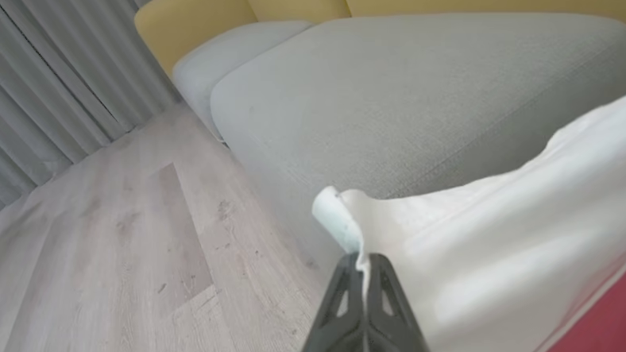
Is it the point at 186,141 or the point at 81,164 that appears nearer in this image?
the point at 186,141

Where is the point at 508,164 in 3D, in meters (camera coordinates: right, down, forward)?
(0.245, -0.017, 0.468)

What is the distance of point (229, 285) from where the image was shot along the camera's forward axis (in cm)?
101.7

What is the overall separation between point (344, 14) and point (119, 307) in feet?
4.027

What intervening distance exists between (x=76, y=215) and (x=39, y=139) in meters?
1.300

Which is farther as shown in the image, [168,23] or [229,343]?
[168,23]

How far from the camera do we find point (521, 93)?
1.613 ft

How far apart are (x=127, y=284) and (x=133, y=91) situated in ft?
7.367

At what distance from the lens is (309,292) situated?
855mm

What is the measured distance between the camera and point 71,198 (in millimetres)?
2375

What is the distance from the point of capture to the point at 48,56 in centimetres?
292.8

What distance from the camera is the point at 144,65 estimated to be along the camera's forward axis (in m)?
3.152

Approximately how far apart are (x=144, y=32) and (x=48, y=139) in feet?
3.854

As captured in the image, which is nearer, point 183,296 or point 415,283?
point 415,283

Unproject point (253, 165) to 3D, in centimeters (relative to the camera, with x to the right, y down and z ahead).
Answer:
(-12.1, -1.9, 84.9)

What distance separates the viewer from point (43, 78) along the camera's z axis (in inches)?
115.83

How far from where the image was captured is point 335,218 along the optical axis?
118mm
